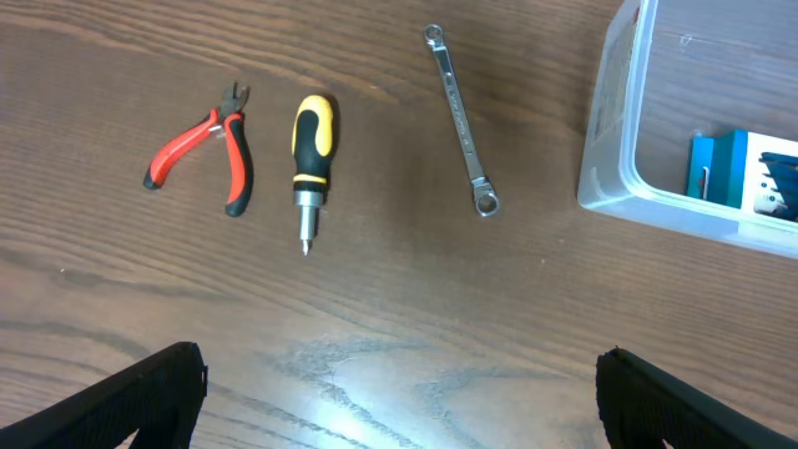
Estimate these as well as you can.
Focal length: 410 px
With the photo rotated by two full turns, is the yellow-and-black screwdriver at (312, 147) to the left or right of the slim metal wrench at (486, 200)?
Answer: Left
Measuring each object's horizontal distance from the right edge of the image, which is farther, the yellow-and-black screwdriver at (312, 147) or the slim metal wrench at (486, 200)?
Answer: The yellow-and-black screwdriver
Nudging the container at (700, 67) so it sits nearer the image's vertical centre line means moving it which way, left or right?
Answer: Left
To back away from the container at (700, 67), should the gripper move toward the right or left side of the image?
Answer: Left
